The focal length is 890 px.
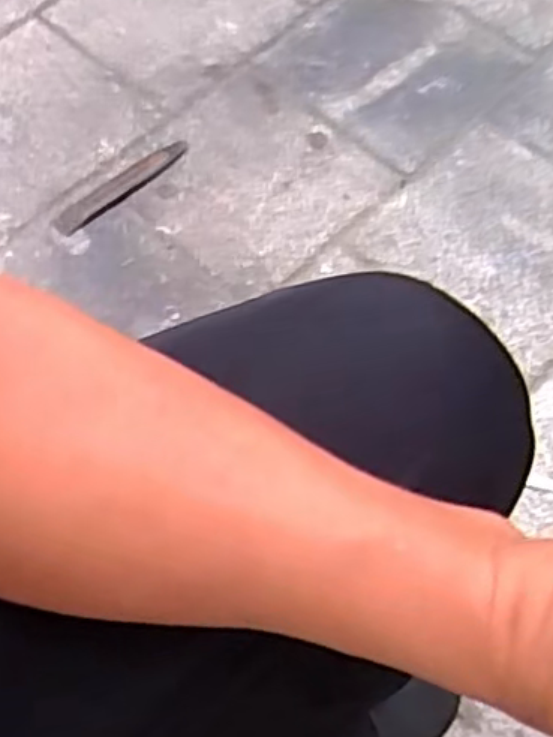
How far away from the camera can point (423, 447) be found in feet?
1.265

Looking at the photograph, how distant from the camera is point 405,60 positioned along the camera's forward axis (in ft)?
3.442

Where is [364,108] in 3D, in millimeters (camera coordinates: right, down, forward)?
(100, -297, 1018)

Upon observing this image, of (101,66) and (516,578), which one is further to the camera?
(101,66)

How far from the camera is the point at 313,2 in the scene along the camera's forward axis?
1090mm

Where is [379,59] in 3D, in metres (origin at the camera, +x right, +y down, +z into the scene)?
(0.121, -0.365, 1.050)

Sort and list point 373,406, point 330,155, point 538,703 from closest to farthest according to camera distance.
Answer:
point 538,703 < point 373,406 < point 330,155

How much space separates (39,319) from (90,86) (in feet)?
2.660

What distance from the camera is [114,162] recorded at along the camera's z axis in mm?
969

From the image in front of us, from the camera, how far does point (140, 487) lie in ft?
0.875

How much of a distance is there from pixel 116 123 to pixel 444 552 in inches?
32.70

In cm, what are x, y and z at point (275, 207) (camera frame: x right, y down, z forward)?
(-0.2, -17.4, 96.1)

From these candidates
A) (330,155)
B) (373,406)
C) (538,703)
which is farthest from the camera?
(330,155)

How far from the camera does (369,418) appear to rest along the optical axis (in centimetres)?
38.4

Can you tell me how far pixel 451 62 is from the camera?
1.060m

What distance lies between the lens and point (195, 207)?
95.1cm

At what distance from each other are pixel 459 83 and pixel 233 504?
2.919 ft

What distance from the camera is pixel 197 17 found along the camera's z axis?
106.8cm

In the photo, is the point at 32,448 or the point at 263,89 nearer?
the point at 32,448

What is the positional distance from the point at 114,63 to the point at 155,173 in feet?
0.560

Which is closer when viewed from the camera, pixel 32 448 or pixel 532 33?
pixel 32 448

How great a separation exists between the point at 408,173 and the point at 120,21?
0.399 metres

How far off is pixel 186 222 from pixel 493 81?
1.333 feet
